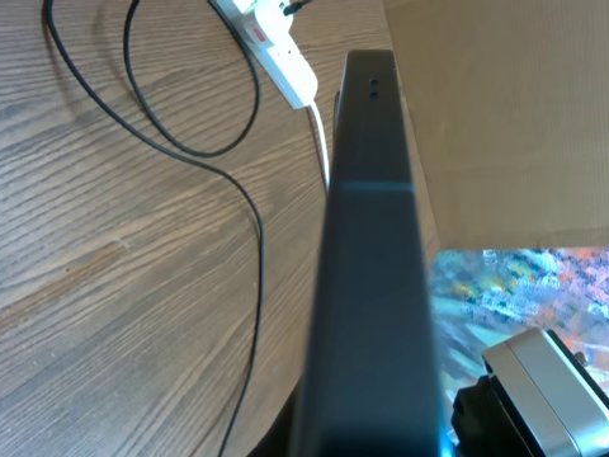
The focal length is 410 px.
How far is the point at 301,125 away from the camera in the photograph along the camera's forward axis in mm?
621

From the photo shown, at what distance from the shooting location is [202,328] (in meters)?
0.46

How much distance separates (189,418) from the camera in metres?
0.44

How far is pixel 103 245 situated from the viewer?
15.16 inches

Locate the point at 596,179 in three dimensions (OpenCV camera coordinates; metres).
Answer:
(0.612, -0.103, 0.809)

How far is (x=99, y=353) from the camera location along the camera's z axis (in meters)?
0.38

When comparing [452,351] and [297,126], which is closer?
[297,126]

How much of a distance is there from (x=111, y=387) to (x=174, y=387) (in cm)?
6.7

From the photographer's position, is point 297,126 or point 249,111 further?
point 297,126

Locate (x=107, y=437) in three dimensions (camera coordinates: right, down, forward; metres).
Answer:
(-0.173, 0.184, 0.376)

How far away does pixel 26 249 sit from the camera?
0.34 metres

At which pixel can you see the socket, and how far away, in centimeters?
[265, 38], 50.2 centimeters

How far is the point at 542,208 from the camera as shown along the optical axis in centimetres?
89.1

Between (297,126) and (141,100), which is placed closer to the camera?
(141,100)

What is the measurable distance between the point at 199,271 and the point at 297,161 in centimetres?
23.1

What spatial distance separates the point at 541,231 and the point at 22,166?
3.165ft

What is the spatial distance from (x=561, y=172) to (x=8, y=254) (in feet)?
3.08

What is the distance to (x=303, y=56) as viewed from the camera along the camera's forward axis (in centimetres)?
63.8

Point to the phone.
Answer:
[364,254]
